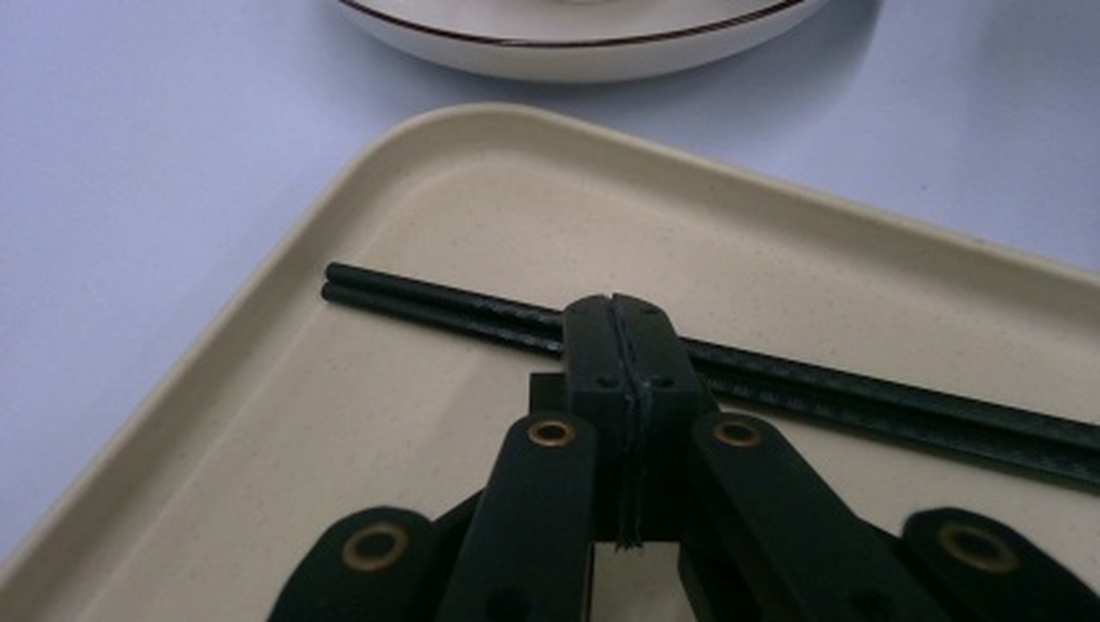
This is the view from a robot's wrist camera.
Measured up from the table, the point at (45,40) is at 0 millimeters.
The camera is 108 millimeters above the table.
